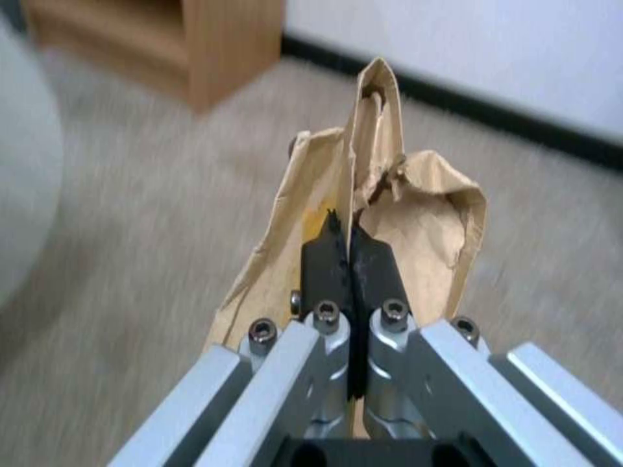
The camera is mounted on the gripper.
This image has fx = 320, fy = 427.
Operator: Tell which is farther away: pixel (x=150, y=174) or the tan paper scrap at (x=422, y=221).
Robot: It's pixel (x=150, y=174).
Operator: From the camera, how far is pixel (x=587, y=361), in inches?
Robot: Roughly 14.5 inches from the viewpoint.
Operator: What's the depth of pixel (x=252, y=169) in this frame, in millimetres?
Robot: Pixel (x=252, y=169) sits about 521 millimetres away.
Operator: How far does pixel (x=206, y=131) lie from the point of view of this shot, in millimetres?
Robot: Its depth is about 577 millimetres.
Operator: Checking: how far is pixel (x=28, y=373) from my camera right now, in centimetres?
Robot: Looks like 27.4 centimetres.
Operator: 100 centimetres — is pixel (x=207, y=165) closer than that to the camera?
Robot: Yes.
